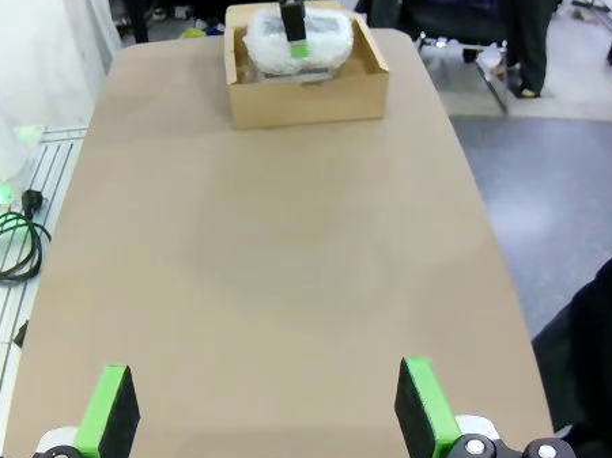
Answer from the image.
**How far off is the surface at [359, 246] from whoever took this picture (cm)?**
61.4

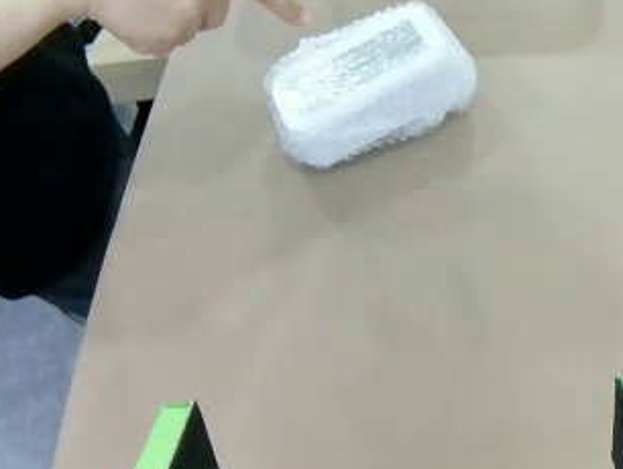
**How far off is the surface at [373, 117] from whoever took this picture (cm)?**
53.9

